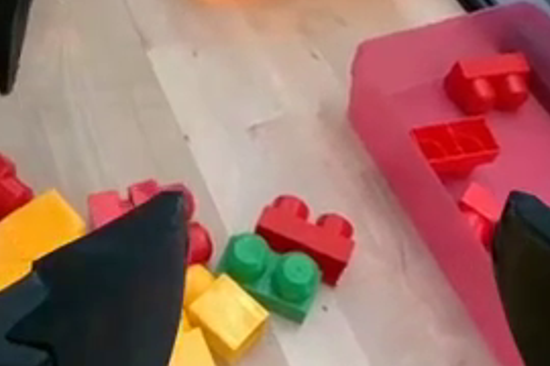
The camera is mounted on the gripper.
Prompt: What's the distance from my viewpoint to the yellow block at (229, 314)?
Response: The camera is 38.5 cm from the yellow block at (229, 314).

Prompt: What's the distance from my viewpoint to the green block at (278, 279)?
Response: The camera is 40.1 cm from the green block at (278, 279).

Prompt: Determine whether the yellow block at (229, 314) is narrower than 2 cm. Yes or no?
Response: No

